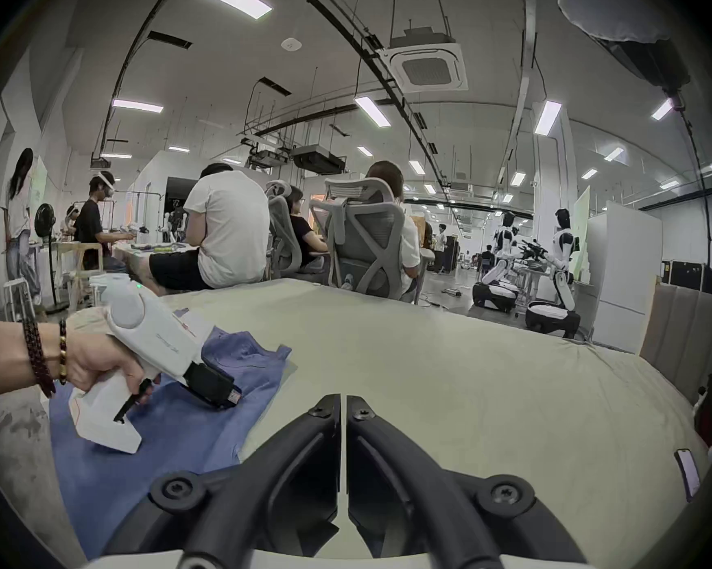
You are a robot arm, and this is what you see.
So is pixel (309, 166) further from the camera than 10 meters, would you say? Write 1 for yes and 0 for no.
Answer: 0
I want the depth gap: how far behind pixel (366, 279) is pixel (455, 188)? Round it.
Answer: 5.8 meters
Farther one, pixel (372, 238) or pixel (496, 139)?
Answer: Pixel (496, 139)
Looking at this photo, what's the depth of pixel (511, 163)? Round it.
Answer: 5.4 meters
